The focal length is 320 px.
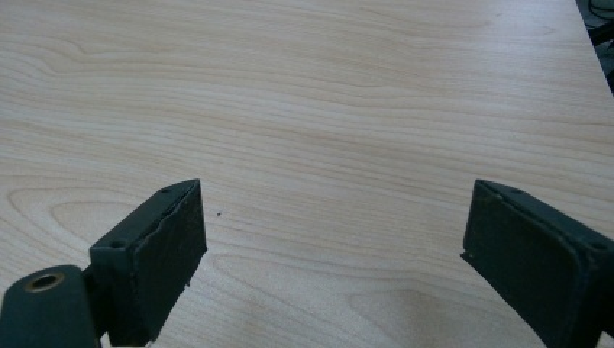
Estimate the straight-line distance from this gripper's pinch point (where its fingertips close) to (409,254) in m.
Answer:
0.042

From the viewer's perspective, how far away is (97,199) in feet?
0.486

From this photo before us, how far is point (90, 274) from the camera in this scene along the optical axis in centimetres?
6.3

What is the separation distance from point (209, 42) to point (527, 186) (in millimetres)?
218

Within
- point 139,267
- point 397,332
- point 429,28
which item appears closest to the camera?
point 139,267

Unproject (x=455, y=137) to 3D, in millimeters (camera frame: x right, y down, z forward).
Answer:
(77, -19, 161)

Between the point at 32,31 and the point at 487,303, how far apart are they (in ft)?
1.177

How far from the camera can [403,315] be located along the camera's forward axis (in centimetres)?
11.1

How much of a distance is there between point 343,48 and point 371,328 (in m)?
0.175

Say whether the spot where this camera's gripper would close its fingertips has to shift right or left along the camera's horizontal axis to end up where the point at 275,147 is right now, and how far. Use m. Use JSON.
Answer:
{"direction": "left", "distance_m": 0.024}

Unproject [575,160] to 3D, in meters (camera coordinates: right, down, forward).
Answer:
(0.128, -0.007, 0.148)

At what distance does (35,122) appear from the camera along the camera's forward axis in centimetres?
18.4

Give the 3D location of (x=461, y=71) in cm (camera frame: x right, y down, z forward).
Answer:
(9.6, -6.4, 19.3)

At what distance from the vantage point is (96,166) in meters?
0.161

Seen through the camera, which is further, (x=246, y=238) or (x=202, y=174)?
(x=202, y=174)

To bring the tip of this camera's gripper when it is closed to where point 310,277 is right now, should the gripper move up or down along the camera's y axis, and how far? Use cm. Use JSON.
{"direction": "down", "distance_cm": 3.1}

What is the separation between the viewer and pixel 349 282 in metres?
0.120

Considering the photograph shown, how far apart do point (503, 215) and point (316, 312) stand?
0.229ft

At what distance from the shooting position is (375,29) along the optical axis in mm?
228

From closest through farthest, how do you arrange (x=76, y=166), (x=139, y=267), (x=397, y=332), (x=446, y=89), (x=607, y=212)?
1. (x=139, y=267)
2. (x=397, y=332)
3. (x=607, y=212)
4. (x=76, y=166)
5. (x=446, y=89)

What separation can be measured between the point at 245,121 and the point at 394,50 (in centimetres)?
11.4

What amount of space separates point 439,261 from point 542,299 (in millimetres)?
55

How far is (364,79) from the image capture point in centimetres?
19.3

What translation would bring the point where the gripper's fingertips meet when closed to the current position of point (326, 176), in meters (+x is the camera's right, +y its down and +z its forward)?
(0.001, -0.008, 0.038)

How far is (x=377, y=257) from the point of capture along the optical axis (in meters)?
0.125

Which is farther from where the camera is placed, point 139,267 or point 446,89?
point 446,89
